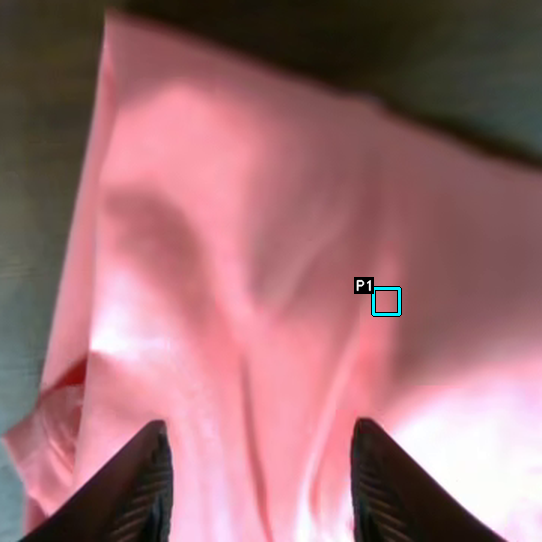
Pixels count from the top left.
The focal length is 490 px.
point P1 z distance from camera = 15.9 centimetres
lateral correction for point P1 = 4.0 centimetres right
